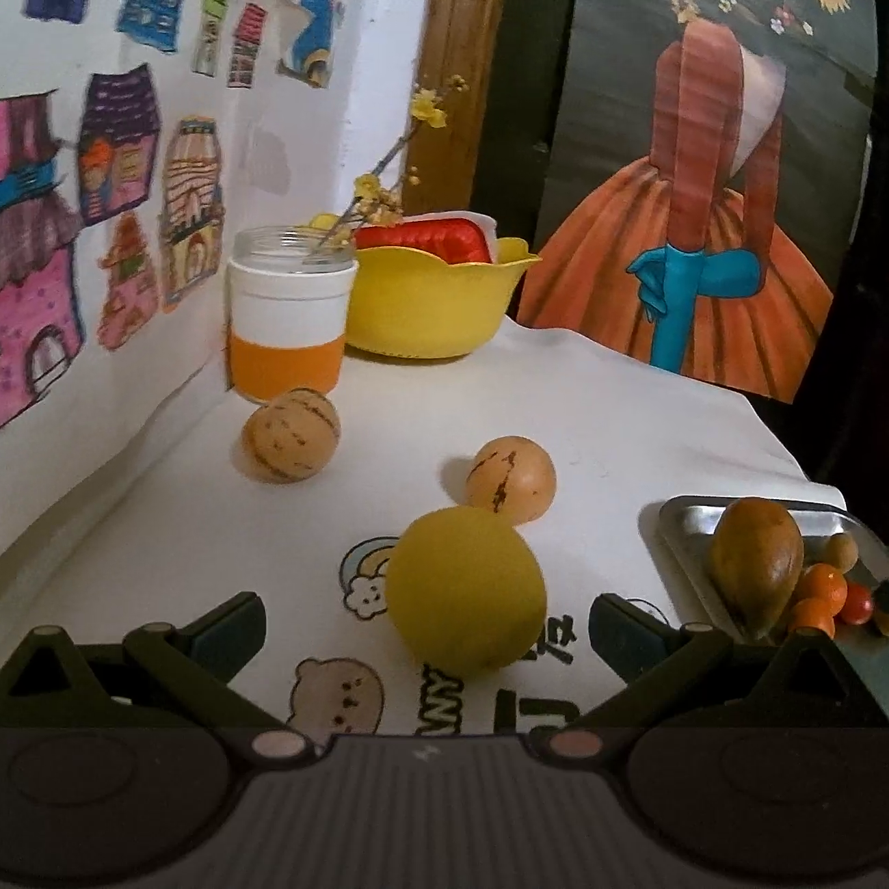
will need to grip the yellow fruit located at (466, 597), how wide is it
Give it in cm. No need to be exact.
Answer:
5 centimeters or so.
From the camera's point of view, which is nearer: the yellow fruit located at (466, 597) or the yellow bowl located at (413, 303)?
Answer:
It looks like the yellow fruit is nearer.
